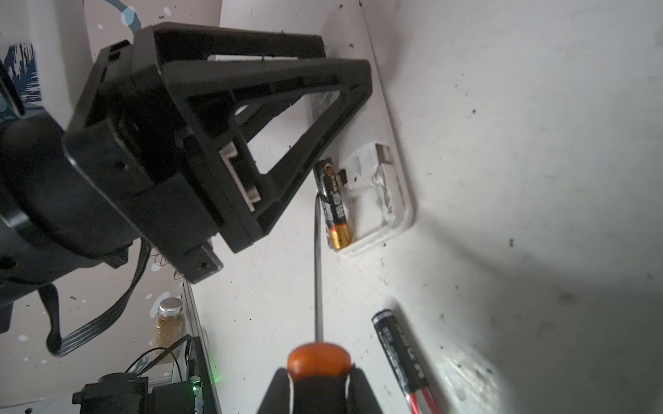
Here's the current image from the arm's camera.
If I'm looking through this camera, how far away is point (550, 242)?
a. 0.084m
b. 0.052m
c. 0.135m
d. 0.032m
a. 0.084m
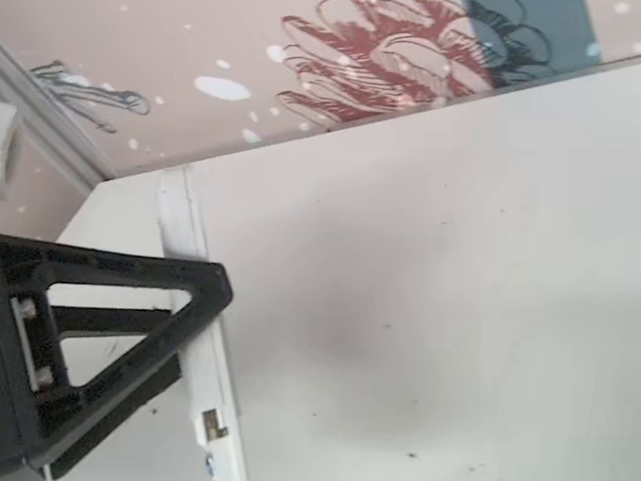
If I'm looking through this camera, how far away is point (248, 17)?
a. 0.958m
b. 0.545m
b. 0.545m
